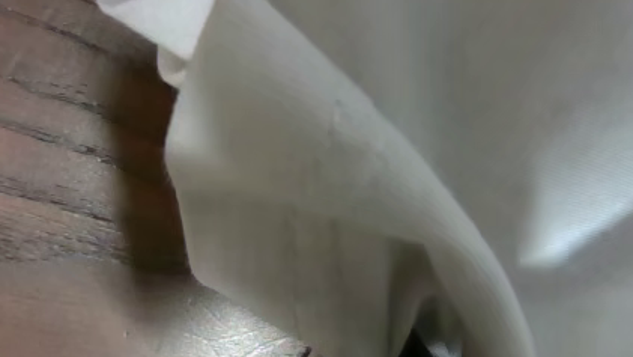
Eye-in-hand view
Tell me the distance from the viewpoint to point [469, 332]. Roughly 0.094 meters.
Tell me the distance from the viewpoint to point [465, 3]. Roughly 0.075 meters.
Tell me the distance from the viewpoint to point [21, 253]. Roughly 0.085 meters.
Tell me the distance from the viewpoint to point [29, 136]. Roughly 0.078 meters.
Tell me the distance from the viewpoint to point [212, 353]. Roughly 0.096 meters.
